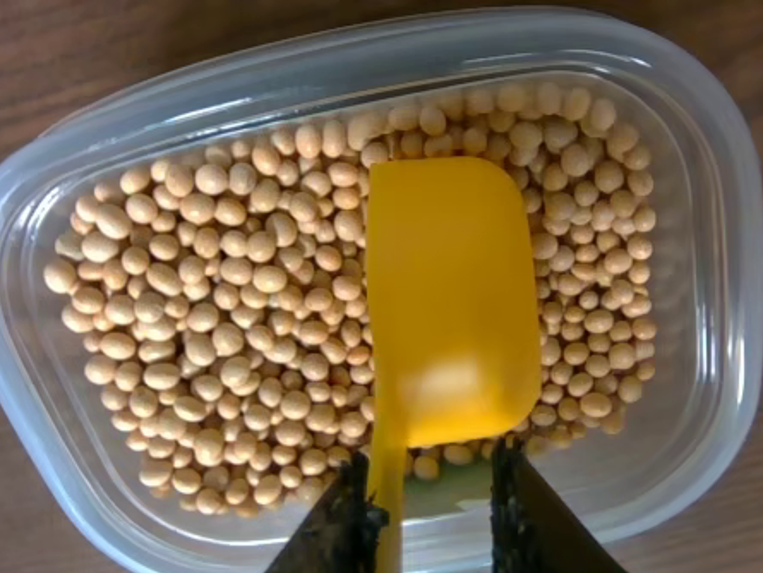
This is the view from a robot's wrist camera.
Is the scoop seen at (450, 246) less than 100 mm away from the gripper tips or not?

Yep.

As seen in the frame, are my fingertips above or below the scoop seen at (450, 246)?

Below.

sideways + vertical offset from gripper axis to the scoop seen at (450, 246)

Right by 6 mm / up by 38 mm.

